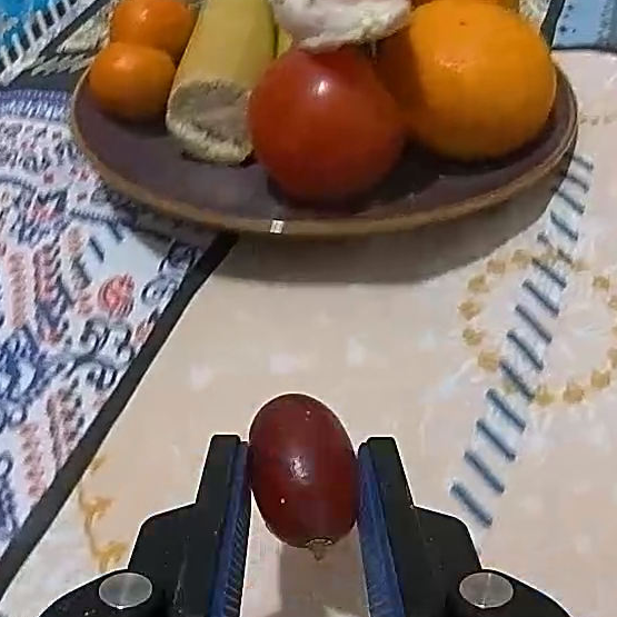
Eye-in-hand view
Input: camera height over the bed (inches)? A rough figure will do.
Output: 7
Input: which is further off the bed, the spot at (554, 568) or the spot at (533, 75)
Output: spot at (533, 75)
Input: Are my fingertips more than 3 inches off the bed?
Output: no
